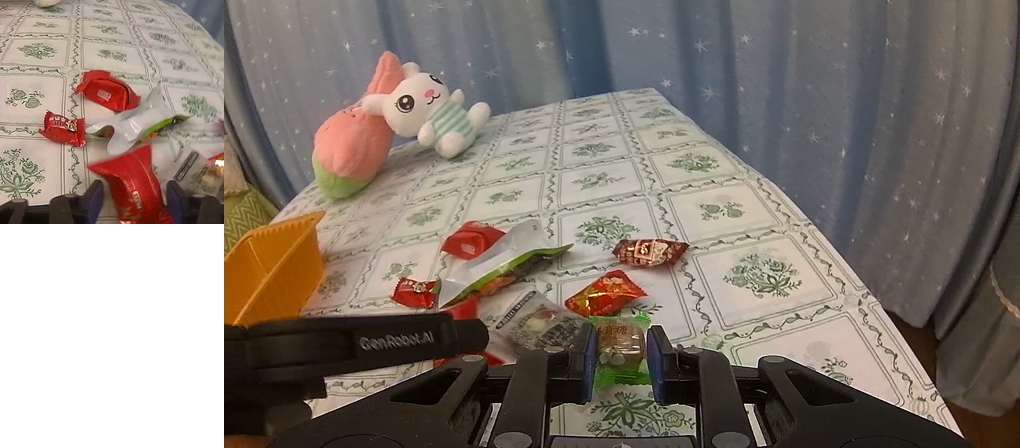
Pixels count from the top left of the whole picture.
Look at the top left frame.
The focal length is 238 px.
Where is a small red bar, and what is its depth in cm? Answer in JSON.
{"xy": [63, 130], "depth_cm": 18.3}
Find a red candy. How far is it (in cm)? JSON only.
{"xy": [107, 90], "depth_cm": 23.2}
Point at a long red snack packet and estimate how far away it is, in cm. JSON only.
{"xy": [137, 193], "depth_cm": 15.0}
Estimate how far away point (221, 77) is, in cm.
34.1
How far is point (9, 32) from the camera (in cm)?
29.1
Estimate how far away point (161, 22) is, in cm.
44.7
